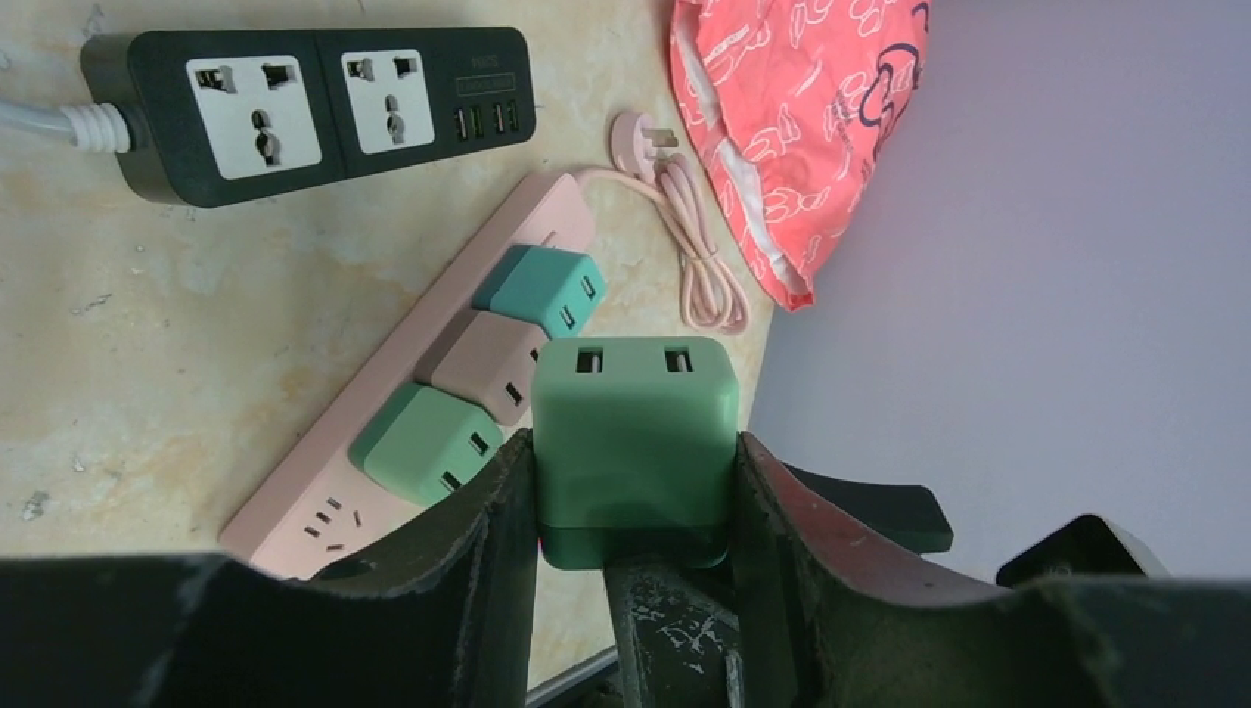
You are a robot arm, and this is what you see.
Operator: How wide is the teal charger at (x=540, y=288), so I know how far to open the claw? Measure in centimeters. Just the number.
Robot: 5.0
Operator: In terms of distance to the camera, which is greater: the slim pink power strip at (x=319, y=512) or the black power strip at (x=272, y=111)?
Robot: slim pink power strip
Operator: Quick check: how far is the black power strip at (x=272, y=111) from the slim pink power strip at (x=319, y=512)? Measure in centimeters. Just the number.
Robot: 14.6
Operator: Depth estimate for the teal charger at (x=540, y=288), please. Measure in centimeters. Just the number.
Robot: 27.5
